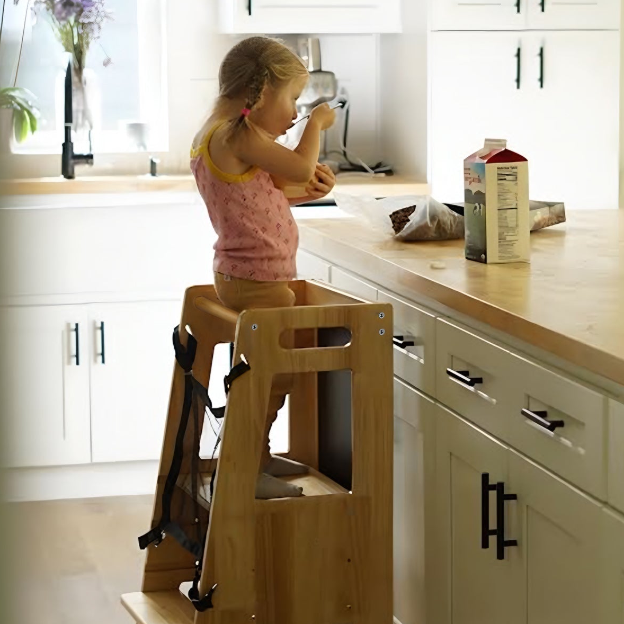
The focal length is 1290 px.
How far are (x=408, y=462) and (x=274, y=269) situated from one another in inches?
17.8

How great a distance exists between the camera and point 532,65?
4.46m

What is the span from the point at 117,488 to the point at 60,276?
1134 millimetres

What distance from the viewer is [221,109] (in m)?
2.39

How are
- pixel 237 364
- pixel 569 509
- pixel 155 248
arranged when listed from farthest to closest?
pixel 155 248
pixel 237 364
pixel 569 509

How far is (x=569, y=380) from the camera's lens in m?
1.71

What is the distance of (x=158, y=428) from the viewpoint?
4272mm

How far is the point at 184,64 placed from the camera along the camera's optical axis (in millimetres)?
4696

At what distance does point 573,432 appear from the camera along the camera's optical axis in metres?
1.70

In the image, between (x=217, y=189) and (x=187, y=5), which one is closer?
(x=217, y=189)

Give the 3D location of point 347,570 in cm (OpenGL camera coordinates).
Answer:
(6, -46, -229)

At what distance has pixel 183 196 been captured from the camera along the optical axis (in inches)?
165

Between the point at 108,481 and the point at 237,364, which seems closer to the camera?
the point at 237,364

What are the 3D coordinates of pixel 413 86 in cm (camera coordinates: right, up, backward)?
(36, 79, -453)

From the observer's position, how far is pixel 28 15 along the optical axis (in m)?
0.29

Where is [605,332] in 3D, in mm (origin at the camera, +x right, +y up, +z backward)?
(386, -27, -1683)

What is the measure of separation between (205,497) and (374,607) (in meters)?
0.37

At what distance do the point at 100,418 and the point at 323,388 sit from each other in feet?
5.28

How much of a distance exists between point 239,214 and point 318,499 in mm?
553

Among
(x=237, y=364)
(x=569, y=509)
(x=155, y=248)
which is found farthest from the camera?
(x=155, y=248)

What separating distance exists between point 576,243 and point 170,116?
2.40m

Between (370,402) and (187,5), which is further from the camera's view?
(187,5)

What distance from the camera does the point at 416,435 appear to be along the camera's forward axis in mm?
2403
